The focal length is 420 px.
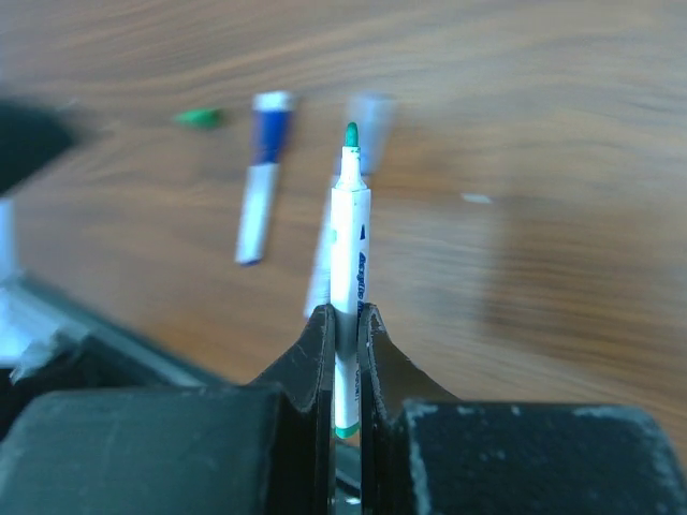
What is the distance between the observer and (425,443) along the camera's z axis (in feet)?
0.10

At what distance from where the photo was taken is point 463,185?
19.9cm

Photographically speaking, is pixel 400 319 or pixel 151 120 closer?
pixel 400 319

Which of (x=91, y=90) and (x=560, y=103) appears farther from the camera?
(x=91, y=90)

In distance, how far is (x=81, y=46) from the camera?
39.0cm

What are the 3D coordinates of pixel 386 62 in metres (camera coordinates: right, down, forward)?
(0.018, -0.102, 0.212)

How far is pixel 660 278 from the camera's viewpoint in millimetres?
160

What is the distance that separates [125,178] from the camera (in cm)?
38.1

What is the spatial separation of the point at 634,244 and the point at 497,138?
0.231ft

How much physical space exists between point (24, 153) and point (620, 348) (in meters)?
0.24

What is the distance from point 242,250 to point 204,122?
0.302 feet

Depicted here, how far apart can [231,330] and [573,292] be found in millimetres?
239

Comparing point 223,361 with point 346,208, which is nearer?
point 346,208

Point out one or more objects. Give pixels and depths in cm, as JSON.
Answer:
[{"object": "small green cap", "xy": [199, 117], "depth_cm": 28.7}]

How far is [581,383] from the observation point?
183 millimetres

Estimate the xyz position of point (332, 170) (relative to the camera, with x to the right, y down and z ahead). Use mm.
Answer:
(-11, -54, 242)

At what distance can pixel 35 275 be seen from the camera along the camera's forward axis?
55.8cm

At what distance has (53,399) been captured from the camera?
34 mm
